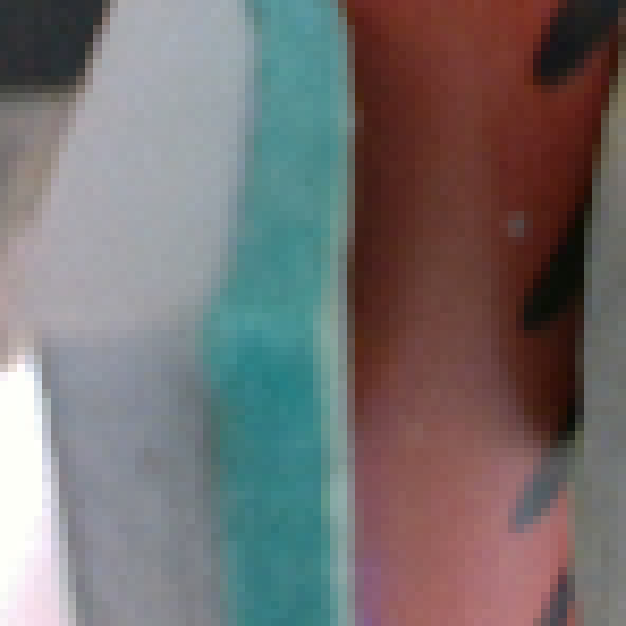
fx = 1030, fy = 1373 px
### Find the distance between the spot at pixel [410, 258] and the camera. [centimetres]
7.7

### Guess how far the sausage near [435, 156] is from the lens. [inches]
2.9

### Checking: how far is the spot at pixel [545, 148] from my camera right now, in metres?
0.074

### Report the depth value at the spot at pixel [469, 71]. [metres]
0.070

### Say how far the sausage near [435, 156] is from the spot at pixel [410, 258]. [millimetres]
7

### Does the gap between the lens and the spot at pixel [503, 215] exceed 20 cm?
no

